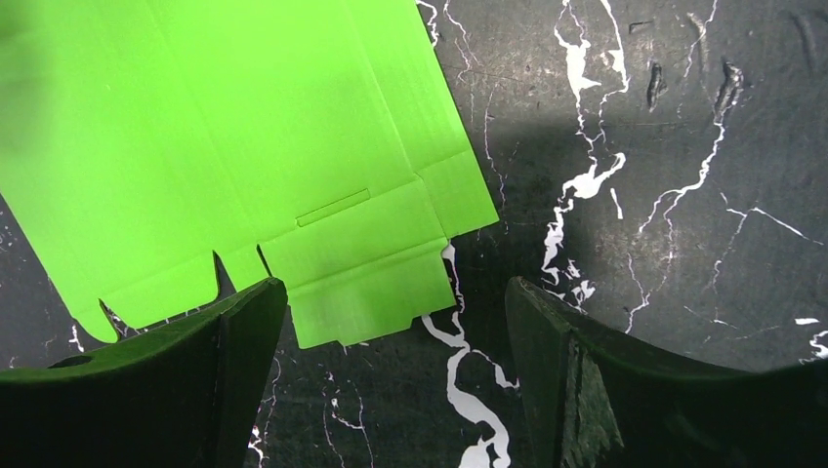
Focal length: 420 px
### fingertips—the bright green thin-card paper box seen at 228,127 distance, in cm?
Distance is 9.8 cm.

